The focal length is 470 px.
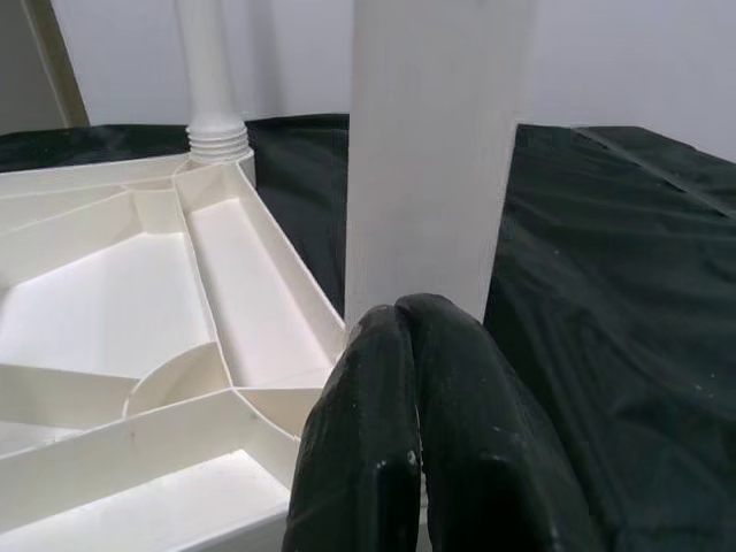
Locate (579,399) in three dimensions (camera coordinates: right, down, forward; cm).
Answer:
(8.2, 5.2, 17.8)

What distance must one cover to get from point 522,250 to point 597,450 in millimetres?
139

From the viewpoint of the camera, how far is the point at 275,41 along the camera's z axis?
513 mm

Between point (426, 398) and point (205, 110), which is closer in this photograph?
point (426, 398)

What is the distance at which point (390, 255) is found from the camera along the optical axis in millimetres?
108

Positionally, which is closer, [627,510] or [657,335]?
[627,510]

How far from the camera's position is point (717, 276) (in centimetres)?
26.3

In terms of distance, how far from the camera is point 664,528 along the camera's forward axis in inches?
5.34

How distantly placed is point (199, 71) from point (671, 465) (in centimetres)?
38.5

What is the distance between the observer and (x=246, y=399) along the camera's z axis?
0.158 m

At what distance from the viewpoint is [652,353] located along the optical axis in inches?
8.05

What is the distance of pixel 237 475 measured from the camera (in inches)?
5.98

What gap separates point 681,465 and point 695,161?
397 mm

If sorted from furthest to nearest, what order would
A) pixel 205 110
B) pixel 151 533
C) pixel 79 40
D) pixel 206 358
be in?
pixel 79 40 → pixel 205 110 → pixel 206 358 → pixel 151 533

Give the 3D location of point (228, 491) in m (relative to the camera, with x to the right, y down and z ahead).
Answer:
(-0.044, 0.072, 0.148)

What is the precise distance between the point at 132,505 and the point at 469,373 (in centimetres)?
13.2

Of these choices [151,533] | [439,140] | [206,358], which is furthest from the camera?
[206,358]

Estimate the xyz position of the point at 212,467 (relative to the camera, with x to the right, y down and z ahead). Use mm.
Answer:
(-51, 67, 154)

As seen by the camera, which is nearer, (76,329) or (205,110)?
(76,329)

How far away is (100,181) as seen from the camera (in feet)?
1.089

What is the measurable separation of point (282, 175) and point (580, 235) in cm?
23.9

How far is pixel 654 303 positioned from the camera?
239 millimetres

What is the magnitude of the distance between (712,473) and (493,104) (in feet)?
0.480
